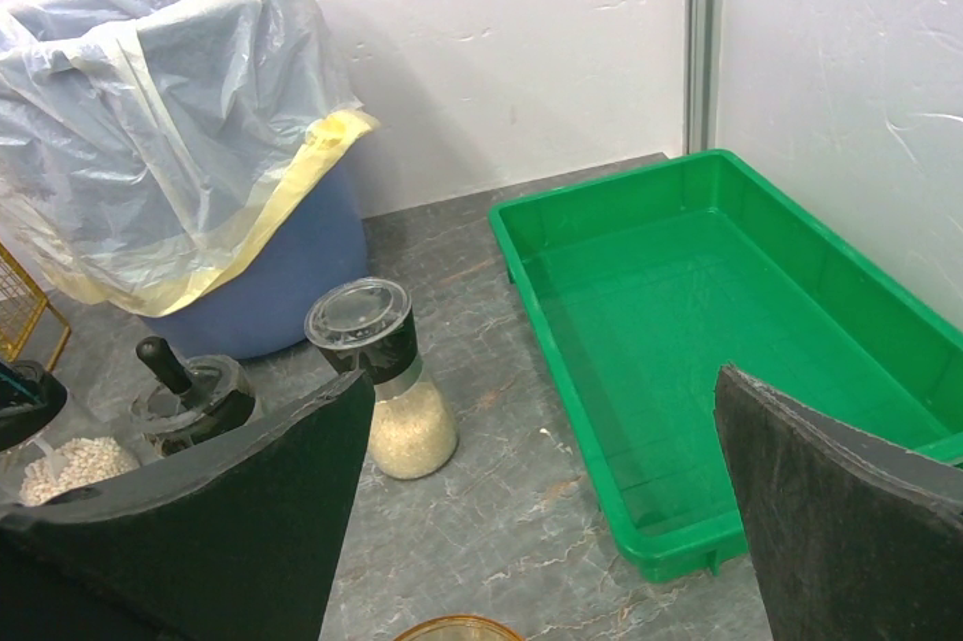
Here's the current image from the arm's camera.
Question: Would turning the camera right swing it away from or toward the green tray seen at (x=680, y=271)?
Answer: Toward.

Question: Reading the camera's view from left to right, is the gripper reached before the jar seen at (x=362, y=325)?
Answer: No.

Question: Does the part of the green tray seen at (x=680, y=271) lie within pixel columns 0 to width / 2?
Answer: No.

